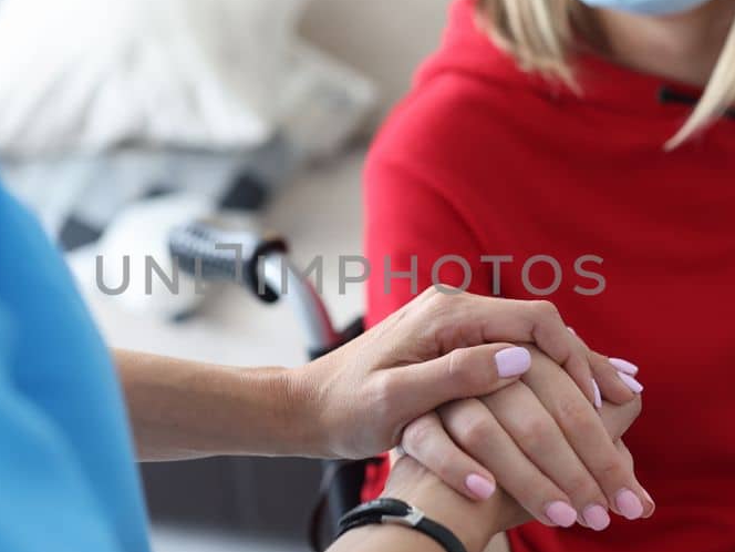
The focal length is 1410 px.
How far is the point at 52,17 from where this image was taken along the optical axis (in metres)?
1.54

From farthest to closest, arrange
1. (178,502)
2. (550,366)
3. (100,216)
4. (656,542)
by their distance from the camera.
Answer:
(100,216)
(178,502)
(656,542)
(550,366)

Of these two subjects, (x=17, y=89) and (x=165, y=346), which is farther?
(x=17, y=89)

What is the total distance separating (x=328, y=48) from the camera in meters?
1.68

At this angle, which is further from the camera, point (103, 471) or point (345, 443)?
point (345, 443)

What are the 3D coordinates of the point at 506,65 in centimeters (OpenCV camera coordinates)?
(8, -12, 82)

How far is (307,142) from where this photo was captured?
62.1 inches

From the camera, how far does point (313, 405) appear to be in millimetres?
661

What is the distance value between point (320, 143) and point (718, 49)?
818 mm

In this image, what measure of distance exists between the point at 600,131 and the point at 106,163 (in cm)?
84

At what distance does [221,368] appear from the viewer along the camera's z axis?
67 cm

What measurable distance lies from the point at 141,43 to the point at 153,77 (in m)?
0.04

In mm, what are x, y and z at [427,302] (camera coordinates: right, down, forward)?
(28, 12, 657)

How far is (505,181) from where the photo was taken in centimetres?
79

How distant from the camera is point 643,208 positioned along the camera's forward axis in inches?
31.8

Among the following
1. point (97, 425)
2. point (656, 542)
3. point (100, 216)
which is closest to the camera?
point (97, 425)

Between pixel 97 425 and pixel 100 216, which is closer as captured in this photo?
pixel 97 425

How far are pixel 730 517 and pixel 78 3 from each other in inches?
38.9

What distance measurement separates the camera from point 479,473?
1.95 feet

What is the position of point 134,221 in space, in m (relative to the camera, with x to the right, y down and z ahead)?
(-0.23, -0.05, 1.40)

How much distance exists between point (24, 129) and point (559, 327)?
1.04m

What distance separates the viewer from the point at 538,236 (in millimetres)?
762

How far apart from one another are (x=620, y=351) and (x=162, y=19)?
94 cm
